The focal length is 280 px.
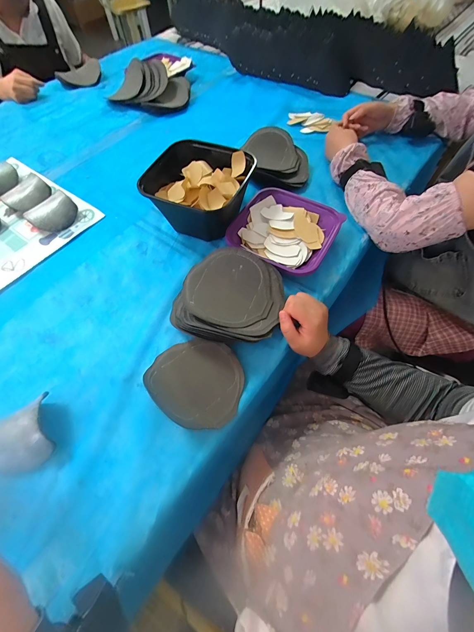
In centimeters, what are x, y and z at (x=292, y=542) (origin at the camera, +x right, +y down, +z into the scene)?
(5.2, 21.5, 26.2)

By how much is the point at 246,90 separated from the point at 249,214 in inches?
22.52

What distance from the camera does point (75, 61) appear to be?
1.20 m

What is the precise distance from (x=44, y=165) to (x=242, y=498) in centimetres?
90.0

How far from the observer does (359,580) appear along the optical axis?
0.643 ft

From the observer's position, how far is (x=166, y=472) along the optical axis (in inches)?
14.29

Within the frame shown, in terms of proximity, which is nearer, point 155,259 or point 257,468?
point 257,468

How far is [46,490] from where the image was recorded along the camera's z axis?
1.183ft

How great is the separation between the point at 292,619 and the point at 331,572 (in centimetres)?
4.8

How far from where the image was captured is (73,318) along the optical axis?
0.48 m

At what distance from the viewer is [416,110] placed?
69.7 centimetres

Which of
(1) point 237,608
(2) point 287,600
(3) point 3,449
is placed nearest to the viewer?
(2) point 287,600

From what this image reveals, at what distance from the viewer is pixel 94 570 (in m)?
0.32

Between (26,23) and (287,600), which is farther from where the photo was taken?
(26,23)

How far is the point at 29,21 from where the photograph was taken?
3.347 ft

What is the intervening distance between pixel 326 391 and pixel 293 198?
15.14 inches

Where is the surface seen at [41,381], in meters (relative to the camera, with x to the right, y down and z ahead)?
(-0.306, 0.102, 0.430)

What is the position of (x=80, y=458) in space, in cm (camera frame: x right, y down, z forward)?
(-21.2, 19.3, 37.4)

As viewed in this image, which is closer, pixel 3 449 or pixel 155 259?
pixel 3 449

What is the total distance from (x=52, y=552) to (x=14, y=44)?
157.9cm

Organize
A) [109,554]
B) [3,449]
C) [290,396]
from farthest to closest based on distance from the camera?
1. [290,396]
2. [3,449]
3. [109,554]

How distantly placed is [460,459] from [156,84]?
106.9 cm

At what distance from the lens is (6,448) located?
35.8 cm
